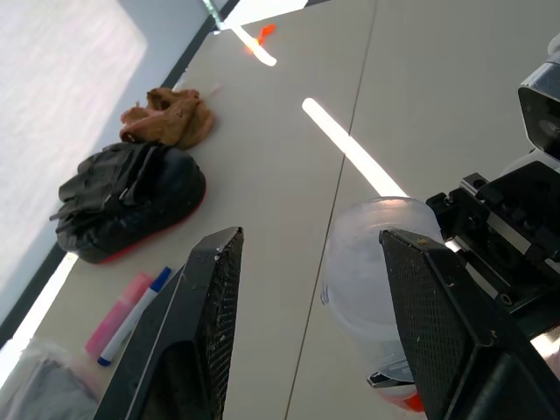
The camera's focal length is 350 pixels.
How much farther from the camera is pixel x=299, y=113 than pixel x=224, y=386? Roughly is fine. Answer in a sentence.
Depth difference is 17 inches.
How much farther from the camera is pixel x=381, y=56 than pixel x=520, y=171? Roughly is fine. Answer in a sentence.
Depth difference is 14 inches.
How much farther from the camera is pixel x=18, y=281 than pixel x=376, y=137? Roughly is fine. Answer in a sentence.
Depth difference is 8 inches.
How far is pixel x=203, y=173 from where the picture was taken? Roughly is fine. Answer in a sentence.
It's 20 inches away.
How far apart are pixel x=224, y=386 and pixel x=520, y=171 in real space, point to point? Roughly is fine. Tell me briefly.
About 5 inches apart.
